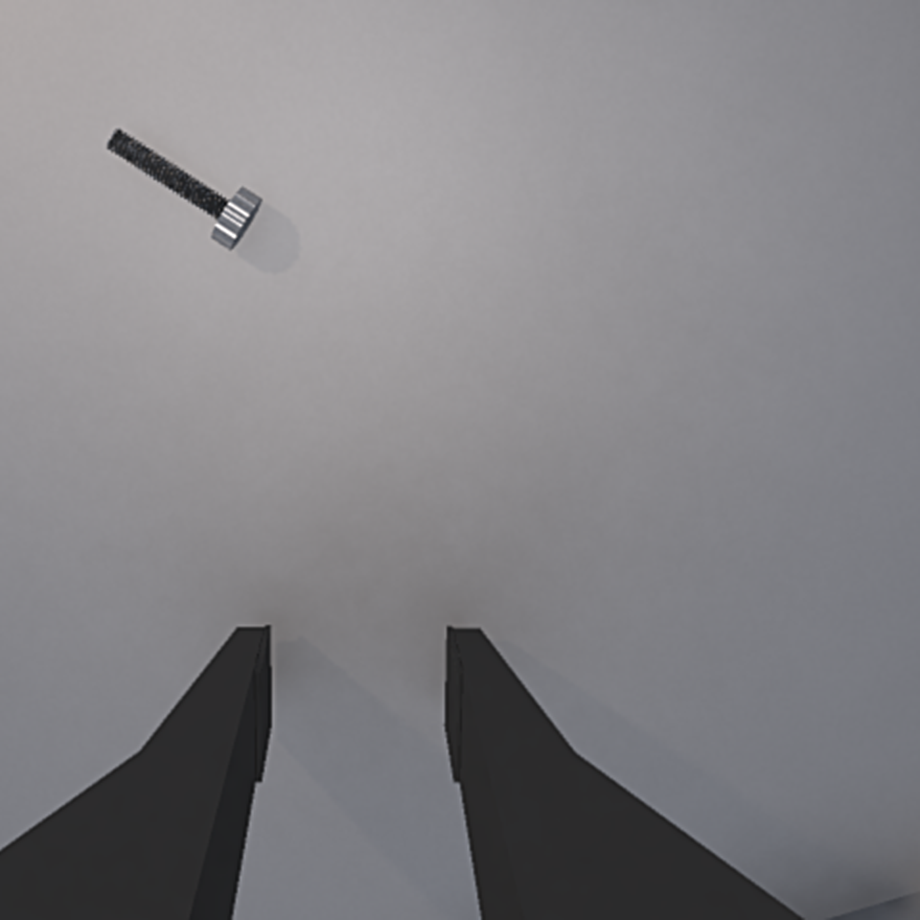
Input: Distance, please: fingertips to the bolt. Measure in mm.
Output: 63
Input: Find the gripper displacement, left-right and up-down in the camera view, that aligns it with the spot at x=12, y=434. Measure in mm.
Output: left by 44, then up by 30
